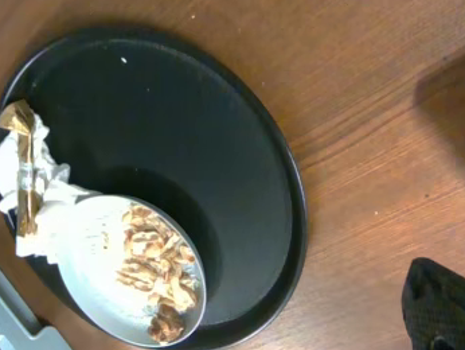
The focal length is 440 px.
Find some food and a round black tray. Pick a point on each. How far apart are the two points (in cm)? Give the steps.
Food: at (160, 255), depth ≈ 45.8 cm
Round black tray: at (165, 137), depth ≈ 43.1 cm
Difference in the image plane ≈ 12.4 cm
Depth difference = 45.8 − 43.1 = 2.7 cm
Straight-line distance = √(difference in the image plane² + depth difference²) = √(12.4² + 2.7²) = 12.7 cm
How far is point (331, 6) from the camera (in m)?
0.34
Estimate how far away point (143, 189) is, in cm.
45.9
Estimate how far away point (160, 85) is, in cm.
41.7
